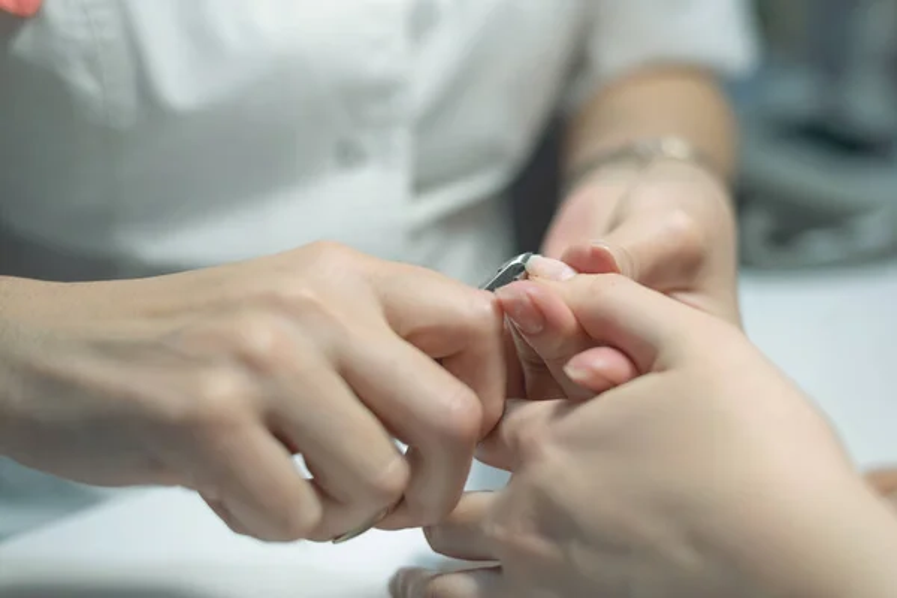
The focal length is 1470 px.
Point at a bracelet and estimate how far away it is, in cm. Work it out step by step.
Pixel: (643, 157)
Opposite edges: (571, 172), (700, 151)
Size in the image = √((700 − 571)² + (172 − 151)²) = 131 px
Real size ≈ 5.6 cm
Depth = focal length × real size / size in the image = 1470 × 5.6 / 131 = 62.8 cm
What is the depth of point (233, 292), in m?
0.432
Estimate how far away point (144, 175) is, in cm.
55.4
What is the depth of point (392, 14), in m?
0.564
